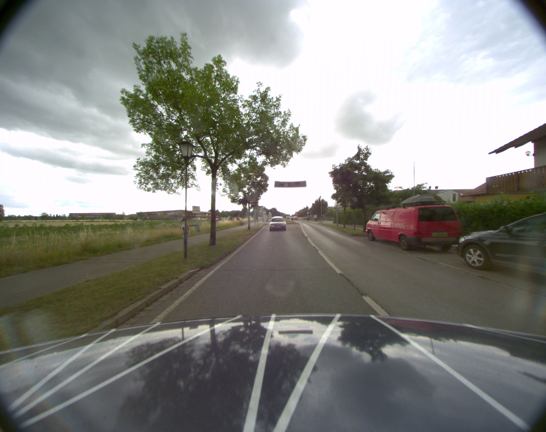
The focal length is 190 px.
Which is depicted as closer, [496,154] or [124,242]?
[124,242]

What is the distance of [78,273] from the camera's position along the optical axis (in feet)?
19.8

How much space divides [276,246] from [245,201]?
36.6ft

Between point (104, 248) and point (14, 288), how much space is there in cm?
464

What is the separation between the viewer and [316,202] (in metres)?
53.2

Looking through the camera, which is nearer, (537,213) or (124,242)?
(537,213)

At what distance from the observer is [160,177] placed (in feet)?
30.9

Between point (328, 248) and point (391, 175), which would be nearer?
point (328, 248)

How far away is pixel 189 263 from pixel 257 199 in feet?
42.7

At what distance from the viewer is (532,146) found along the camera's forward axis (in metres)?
11.9

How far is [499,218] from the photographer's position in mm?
8916

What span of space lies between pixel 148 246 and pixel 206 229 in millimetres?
9664

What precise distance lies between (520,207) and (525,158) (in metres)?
7.43

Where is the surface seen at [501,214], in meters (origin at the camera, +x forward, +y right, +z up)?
(9.31, 11.02, 0.17)

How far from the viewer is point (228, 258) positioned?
7.63 m

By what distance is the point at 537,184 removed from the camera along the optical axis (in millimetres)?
10592

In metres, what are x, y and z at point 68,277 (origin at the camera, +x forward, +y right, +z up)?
(5.70, -6.10, -1.75)

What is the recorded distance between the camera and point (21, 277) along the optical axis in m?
5.67

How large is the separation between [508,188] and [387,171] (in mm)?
6865

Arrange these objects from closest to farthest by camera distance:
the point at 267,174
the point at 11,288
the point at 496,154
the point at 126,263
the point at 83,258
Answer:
the point at 11,288 → the point at 126,263 → the point at 83,258 → the point at 496,154 → the point at 267,174

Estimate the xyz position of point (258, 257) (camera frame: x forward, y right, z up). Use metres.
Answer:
(7.74, -0.63, -1.59)

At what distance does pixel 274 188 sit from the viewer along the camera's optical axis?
26700 millimetres

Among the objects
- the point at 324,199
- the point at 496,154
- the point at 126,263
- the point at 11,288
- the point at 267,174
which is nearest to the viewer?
the point at 11,288
